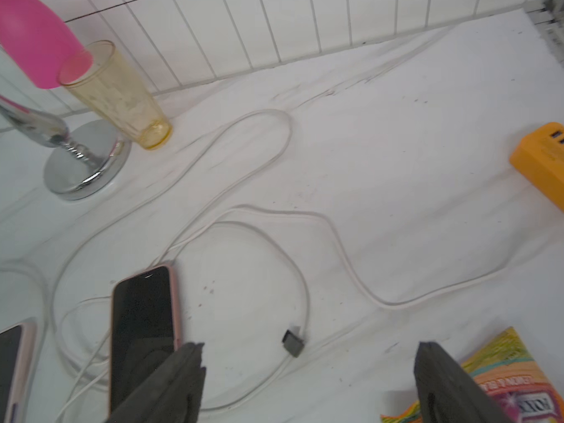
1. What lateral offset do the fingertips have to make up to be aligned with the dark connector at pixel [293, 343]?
Left 2.0 cm
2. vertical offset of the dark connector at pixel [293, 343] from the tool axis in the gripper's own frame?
Down 15.2 cm
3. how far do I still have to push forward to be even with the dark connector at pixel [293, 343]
12.2 cm
